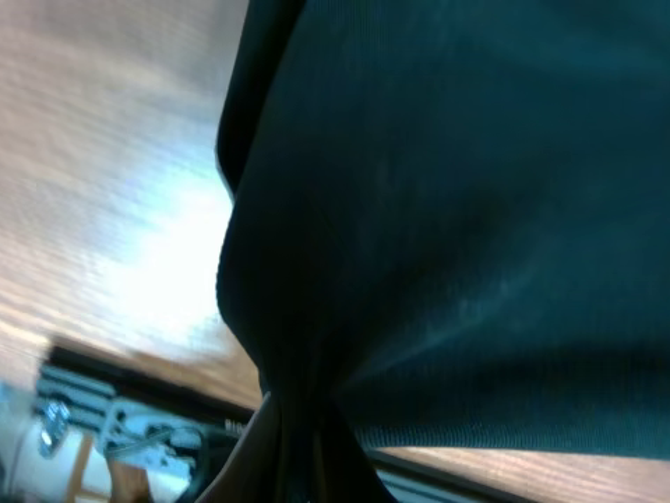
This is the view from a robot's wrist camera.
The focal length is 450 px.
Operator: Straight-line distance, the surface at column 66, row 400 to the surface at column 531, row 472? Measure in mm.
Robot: 365
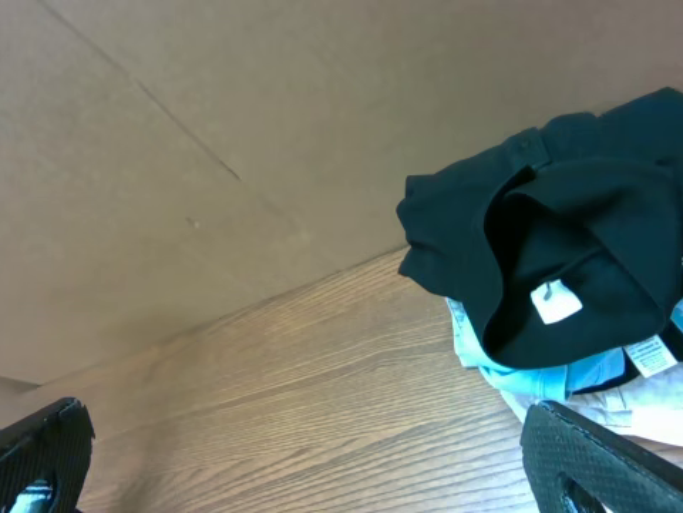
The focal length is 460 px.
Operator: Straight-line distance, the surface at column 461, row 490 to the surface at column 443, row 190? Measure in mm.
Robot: 304
